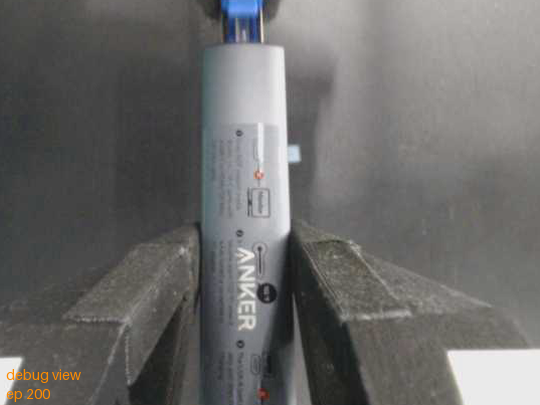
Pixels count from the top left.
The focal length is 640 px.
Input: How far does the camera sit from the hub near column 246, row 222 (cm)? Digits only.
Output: 15.1
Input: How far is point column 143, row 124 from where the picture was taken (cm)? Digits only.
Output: 26.2
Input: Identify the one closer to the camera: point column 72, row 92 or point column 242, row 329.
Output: point column 242, row 329
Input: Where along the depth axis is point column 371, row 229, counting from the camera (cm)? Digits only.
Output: 25.9
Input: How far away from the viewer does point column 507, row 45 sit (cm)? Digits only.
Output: 27.3
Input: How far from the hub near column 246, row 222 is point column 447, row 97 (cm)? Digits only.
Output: 15.2
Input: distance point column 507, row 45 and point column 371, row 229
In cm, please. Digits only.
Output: 9.9
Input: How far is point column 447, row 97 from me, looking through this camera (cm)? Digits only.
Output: 27.1
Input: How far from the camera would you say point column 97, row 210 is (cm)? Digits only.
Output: 25.3
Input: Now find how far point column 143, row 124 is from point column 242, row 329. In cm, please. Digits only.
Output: 13.9
